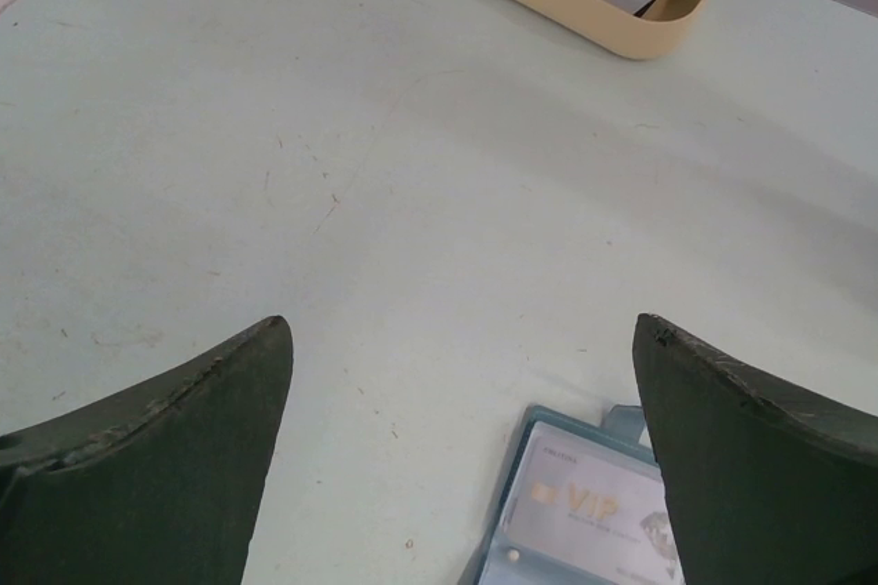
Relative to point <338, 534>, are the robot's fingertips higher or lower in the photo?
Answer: Higher
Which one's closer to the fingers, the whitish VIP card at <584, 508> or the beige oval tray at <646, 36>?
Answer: The whitish VIP card
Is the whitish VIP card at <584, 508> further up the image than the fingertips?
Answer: No
